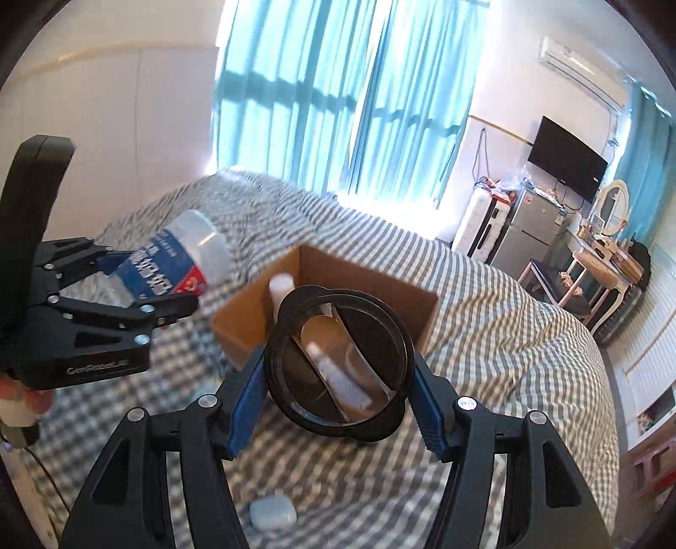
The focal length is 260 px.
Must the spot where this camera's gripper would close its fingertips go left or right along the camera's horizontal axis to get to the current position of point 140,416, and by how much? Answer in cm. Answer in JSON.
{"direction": "left", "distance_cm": 6.6}

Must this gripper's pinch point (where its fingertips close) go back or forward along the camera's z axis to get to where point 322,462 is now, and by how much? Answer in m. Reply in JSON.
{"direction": "forward", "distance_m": 0.112}

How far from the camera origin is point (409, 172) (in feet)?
7.021

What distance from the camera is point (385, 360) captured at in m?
0.109

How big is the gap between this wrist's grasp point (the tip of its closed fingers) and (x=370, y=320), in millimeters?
28

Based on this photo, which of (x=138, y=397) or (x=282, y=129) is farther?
(x=282, y=129)

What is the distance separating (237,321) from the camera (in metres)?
0.295

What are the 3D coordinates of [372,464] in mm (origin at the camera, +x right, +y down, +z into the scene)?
(38, 199, 235)

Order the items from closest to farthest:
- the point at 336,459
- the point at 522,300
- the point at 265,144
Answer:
the point at 336,459 < the point at 522,300 < the point at 265,144

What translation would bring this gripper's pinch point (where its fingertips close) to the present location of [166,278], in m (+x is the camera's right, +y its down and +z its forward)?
(-0.106, -0.039, 0.006)

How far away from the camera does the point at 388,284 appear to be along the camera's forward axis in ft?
1.133

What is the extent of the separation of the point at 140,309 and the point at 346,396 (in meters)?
0.114

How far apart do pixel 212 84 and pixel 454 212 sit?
204.0 cm

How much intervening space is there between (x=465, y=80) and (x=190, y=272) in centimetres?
241.4

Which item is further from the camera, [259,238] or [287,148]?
[287,148]

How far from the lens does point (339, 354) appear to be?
0.379 feet

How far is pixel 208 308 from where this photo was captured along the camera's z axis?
13.68 inches

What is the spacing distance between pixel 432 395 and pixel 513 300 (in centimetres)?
54.4

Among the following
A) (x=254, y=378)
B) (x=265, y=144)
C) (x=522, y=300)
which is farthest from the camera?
(x=265, y=144)

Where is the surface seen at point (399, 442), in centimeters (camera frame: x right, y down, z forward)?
(7.1, 18.4, 25.4)

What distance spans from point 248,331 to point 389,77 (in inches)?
92.95

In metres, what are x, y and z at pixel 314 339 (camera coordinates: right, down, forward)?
(-0.010, 0.025, 0.115)

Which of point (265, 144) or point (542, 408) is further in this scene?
point (265, 144)

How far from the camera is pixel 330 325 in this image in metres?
0.118

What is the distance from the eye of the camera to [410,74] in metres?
1.617

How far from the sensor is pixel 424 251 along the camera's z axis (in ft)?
1.930

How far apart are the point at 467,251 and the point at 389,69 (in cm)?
168.7
